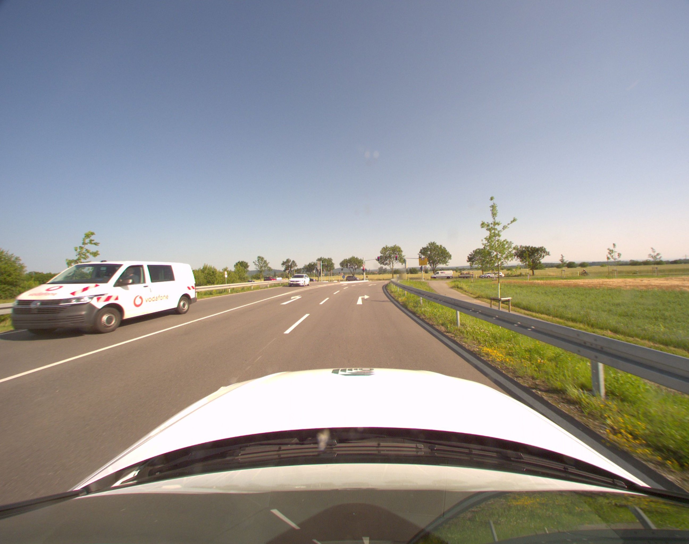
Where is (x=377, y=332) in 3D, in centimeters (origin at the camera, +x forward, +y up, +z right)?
(632, -151, 69)

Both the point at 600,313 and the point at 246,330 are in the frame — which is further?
the point at 600,313

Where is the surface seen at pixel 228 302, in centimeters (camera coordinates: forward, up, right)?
(1374, -170, -643)

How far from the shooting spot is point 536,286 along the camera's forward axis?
35.6 meters

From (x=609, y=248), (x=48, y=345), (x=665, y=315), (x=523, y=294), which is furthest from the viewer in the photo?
(x=609, y=248)

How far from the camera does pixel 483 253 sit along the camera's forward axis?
1126 centimetres

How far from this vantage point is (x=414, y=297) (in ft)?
45.6

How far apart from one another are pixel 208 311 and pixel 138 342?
466 centimetres

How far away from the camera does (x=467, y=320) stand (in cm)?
735

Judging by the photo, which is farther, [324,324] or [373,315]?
[373,315]

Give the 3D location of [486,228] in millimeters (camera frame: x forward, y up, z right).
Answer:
(11613, 1889, 6180)

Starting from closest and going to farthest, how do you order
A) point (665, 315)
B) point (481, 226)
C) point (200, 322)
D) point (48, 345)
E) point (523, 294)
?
point (48, 345) → point (200, 322) → point (481, 226) → point (665, 315) → point (523, 294)

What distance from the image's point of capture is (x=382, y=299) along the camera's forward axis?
14015 mm

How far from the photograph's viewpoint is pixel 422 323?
24.3ft

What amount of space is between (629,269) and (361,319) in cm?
10453

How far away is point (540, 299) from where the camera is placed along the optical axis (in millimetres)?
22924

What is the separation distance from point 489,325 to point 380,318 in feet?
10.4

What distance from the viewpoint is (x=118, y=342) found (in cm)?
584

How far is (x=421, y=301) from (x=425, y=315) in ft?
6.58

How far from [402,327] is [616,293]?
1189 inches

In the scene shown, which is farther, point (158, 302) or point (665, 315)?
point (665, 315)

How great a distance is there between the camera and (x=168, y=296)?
29.3 feet

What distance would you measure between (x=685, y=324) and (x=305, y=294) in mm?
21326
